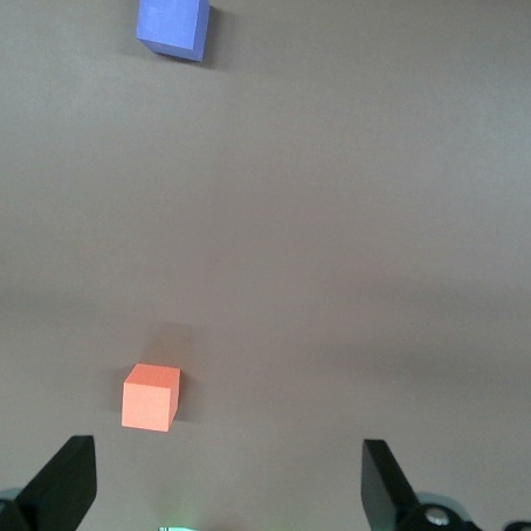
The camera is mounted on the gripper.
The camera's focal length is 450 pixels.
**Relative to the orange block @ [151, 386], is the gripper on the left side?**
No

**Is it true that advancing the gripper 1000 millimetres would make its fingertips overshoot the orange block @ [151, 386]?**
Yes

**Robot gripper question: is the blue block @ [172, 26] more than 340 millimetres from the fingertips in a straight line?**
Yes

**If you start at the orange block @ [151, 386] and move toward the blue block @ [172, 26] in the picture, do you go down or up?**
Up

